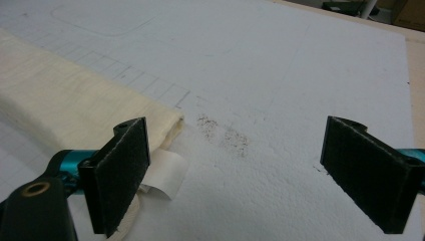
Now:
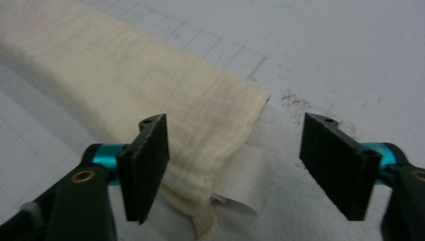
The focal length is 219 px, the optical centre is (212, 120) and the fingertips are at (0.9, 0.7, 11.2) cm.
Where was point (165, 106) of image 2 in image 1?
[105, 124]
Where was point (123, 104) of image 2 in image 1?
[72, 125]
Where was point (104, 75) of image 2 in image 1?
[58, 105]
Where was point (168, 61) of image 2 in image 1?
[111, 94]
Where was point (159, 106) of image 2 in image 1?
[101, 125]
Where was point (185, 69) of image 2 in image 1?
[123, 100]
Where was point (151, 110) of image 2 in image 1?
[94, 128]
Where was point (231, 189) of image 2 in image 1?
[151, 181]
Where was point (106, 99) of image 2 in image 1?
[59, 121]
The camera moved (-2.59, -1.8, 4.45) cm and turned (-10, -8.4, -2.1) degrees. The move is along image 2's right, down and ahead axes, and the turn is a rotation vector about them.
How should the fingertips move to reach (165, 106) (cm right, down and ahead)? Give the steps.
In image 1: (105, 124)
Lens distortion: small
Without the rotation = (105, 124) rotated by (10, 8.4, 2.1) degrees = (142, 83)
Disparity in x = 142 - 165 = -23 px
Pixels from centre = 142 - 212 = -70 px
Depth = (focal length * move right - pixels from centre * move ahead) / disparity = (219 * (-2.59) - (-70) * 4.45) / (-23) = (-567.21 - (-311.5)) / (-23) = -255.71 / (-23) = 11.1 cm
Right of the camera = (x - centre x) * depth / focal length = (165 - 212) * 11.1 / 219 = -2.4 cm
Down from the camera = (y - centre y) * depth / focal length = (106 - 120) * 11.1 / 219 = -0.7 cm
Offset = (right, down, depth) - fingertips = (-2.4, -0.7, 11.1) - (0.9, 0.7, 11.2) = (-3.3, -1.4, -0.1) cm
Between the fingers? maybe
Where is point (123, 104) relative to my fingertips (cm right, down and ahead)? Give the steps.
In image 1: (72, 125)
Lens distortion: small
Without the rotation = (72, 125) rotated by (10, 8.4, 2.1) degrees = (113, 83)
Disparity in y = 83 - 104 = -21 px
Pixels from centre = 83 - 120 = -37 px
Depth = (focal length * move down - pixels from centre * move ahead) / disparity = (219 * (-1.8) - (-37) * 4.45) / (-21) = (-394.2 - (-164.65)) / (-21) = -229.55 / (-21) = 10.9 cm
Right of the camera = (x - centre x) * depth / focal length = (123 - 212) * 10.9 / 219 = -4.4 cm
Down from the camera = (y - centre y) * depth / focal length = (104 - 120) * 10.9 / 219 = -0.8 cm
Offset = (right, down, depth) - fingertips = (-4.4, -0.8, 10.9) - (0.9, 0.7, 11.2) = (-5.3, -1.5, -0.3) cm
Between the fingers? no
